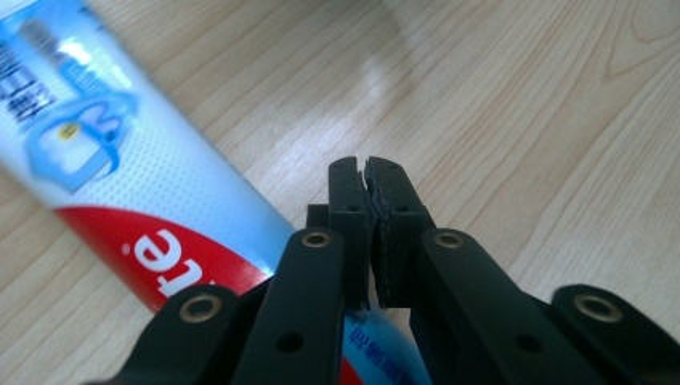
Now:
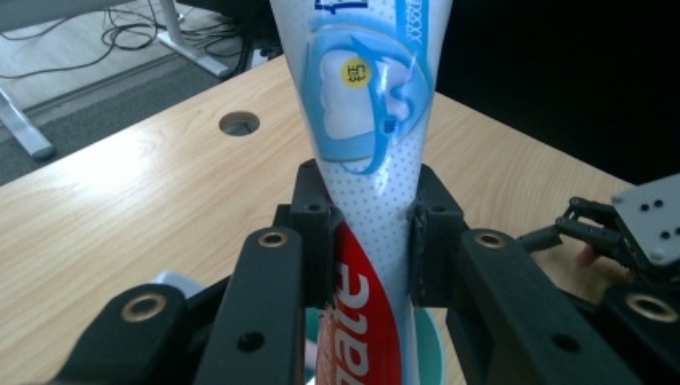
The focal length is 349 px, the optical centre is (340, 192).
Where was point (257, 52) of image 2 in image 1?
out of view
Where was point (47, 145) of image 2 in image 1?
out of view
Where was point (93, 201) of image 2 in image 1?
out of view
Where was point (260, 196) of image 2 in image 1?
out of view
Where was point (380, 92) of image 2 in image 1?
moved
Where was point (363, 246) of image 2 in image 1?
moved
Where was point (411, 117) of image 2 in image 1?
moved
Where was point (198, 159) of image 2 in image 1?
out of view
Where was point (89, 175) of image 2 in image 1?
out of view
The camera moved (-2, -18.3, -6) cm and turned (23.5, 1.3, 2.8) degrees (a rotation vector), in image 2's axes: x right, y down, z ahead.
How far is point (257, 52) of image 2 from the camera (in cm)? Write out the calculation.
Same point in image 1: out of view, so can't triangulate
Depth by eye ≈ 159.4 cm
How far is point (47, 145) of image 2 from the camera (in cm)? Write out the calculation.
Same point in image 1: out of view, so can't triangulate
Depth by eye ≈ 109.1 cm
